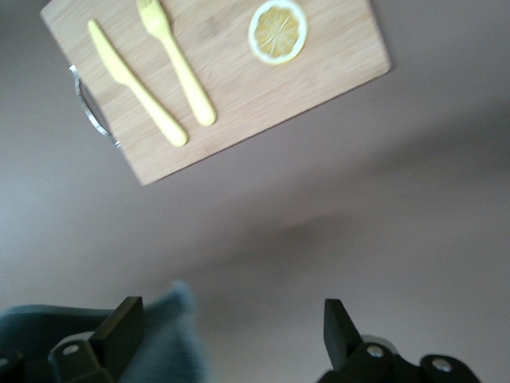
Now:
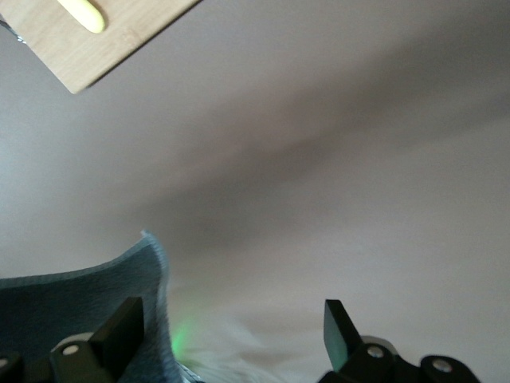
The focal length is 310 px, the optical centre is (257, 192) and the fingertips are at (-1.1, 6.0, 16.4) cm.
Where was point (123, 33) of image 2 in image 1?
[197, 148]
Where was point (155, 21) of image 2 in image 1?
[224, 143]
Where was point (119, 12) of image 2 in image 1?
[199, 134]
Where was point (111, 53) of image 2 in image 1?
[184, 160]
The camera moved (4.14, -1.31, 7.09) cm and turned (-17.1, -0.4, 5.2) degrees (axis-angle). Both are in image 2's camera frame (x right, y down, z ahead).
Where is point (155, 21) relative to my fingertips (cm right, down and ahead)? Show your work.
Match in image 1: (224, 143)
Lens distortion: small
With the camera's turn undone = (224, 143) rotated by (17.1, 0.4, -5.2) degrees = (214, 44)
Parallax in x = 214 − 155 = 59 px
Pixels from centre = 214 − 257 = -43 px
Depth = (focal length × move right − pixels from centre × move ahead) / parallax = (310 × 4.14 − (-43) × 7.09) / 59 = (1283.4 − (-304.87)) / 59 = 1588.27 / 59 = 26.9 cm
Right of the camera ≈ -8.9 cm
Down from the camera ≈ -15.1 cm
From the fingertips = (right, down, depth) − fingertips = (-8.9, -15.1, 26.9) − (-1.1, 6.0, 16.4) = (-7.8, -21.1, 10.5) cm
If I closed now, would that point be between the fingertips? no
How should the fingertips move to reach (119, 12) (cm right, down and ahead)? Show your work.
Match in image 1: (199, 134)
Lens distortion: small
With the camera's turn undone = (199, 134) rotated by (17.1, 0.4, -5.2) degrees = (185, 36)
Parallax in x = 185 − 119 = 66 px
Pixels from centre = 185 − 257 = -72 px
Depth = (focal length × move right − pixels from centre × move ahead) / parallax = (310 × 4.14 − (-72) × 7.09) / 66 = (1283.4 − (-510.48)) / 66 = 1793.88 / 66 = 27.2 cm
Right of the camera ≈ -12.2 cm
Down from the camera ≈ -16.1 cm
From the fingertips = (right, down, depth) − fingertips = (-12.2, -16.1, 27.2) − (-1.1, 6.0, 16.4) = (-11.1, -22.1, 10.8) cm
If I closed now, would that point be between the fingertips? no
